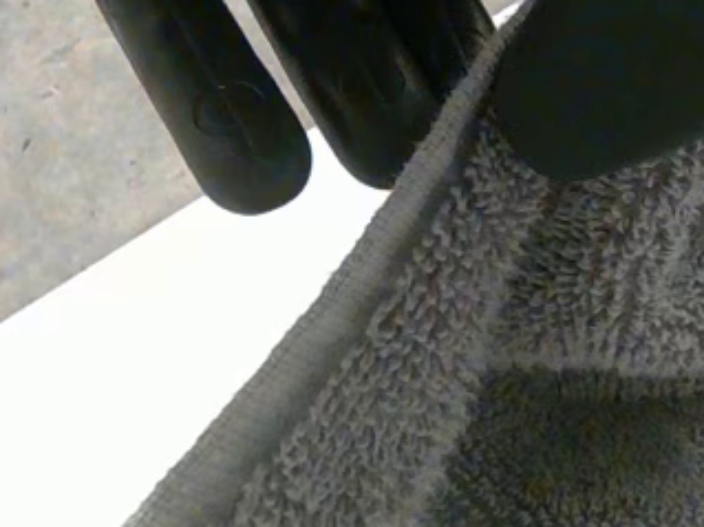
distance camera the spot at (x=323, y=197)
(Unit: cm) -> I'd say 59.2 cm.
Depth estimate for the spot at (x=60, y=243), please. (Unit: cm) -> Roughly 67.9 cm.
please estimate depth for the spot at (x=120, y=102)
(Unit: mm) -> I'd say 665 mm.
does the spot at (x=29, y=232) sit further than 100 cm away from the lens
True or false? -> false
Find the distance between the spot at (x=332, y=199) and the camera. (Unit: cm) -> The depth is 58.4 cm.
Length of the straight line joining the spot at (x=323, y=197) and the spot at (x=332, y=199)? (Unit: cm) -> Somewhere around 1.0 cm.
